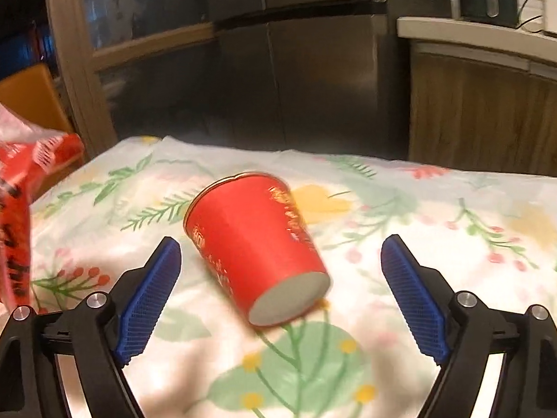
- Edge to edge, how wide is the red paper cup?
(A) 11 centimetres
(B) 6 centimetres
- (B) 6 centimetres
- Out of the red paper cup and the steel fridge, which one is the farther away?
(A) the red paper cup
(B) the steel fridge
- (B) the steel fridge
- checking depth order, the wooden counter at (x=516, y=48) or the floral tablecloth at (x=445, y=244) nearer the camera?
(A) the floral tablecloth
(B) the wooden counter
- (A) the floral tablecloth
